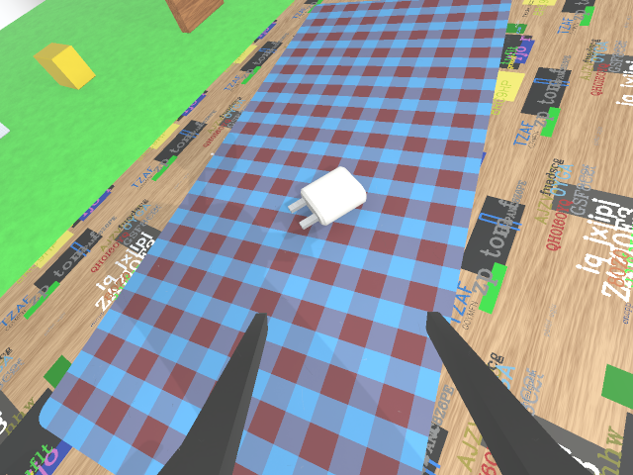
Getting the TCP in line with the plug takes 0.1cm left and 1.5cm up.
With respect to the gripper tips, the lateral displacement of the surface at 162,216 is 17.1cm left.
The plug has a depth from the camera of 28.2cm.
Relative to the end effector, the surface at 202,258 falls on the left.
